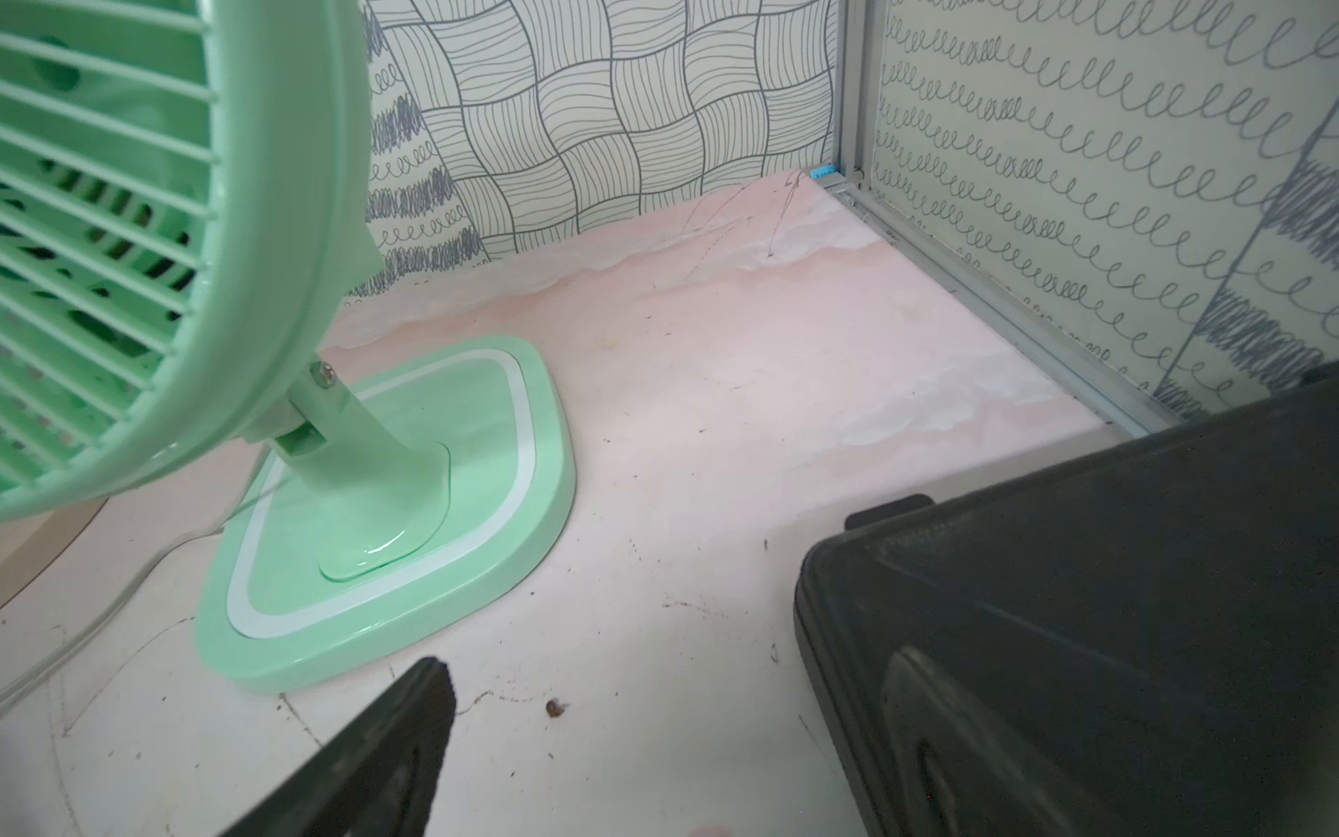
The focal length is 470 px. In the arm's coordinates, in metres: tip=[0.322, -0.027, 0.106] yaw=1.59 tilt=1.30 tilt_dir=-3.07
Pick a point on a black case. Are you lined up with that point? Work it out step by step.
Black case: at (1122, 616)
Where the gripper would land, going straight down: (720, 789)
Offset right in the image ≈ 0.105 m
Offset up in the image ≈ 0.016 m
Image right, in the arm's axes = (cos(yaw), sin(yaw)) = (cos(1.59), sin(1.59)) = (-0.019, 1.000)
Image up, in the arm's axes = (-sin(yaw), cos(yaw)) = (-1.000, -0.019)
Move = offset right × image right + offset up × image up = 0.105 × (-0.019, 1.000) + 0.016 × (-1.000, -0.019) = (-0.018, 0.105) m
Target = tip + move = (0.322, -0.027) + (-0.018, 0.105) = (0.304, 0.078) m
Distance to move = √((-0.018)² + 0.105²) = 0.107 m
Lined up (within 0.02 m)? 0.107 ≥ 0.02, so no
